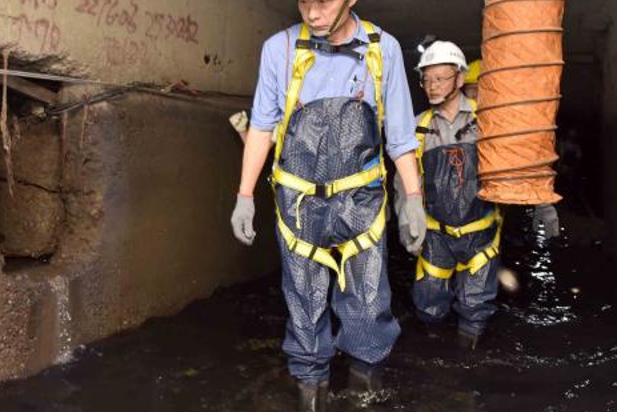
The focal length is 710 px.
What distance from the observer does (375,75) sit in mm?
2981

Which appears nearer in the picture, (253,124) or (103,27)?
(253,124)

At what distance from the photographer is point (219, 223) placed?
5074 mm

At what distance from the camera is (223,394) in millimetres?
3281

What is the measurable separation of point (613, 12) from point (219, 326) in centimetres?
441

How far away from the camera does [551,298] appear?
5420mm

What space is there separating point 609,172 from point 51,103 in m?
5.25

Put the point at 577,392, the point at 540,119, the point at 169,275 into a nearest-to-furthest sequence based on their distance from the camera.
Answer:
the point at 540,119
the point at 577,392
the point at 169,275

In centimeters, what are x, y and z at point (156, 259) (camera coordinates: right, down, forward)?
(-92, 32, 426)

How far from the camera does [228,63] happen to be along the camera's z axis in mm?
5314

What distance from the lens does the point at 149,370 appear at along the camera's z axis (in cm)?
347

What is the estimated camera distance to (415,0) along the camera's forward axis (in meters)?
6.33

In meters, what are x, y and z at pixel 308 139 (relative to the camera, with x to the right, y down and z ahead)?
(0.00, -0.28, 2.94)

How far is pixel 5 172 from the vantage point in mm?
3634

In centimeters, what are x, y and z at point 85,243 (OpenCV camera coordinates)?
(-119, 20, 372)

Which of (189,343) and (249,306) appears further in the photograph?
(249,306)

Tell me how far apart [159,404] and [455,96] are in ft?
7.71

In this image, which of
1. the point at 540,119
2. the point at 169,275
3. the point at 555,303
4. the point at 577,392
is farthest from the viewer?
the point at 555,303

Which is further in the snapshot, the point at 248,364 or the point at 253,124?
the point at 248,364

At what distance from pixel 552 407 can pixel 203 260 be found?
2474mm

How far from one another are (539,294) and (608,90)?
8.22 feet

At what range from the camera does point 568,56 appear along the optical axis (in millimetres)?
8383

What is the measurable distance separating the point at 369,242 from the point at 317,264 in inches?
9.4
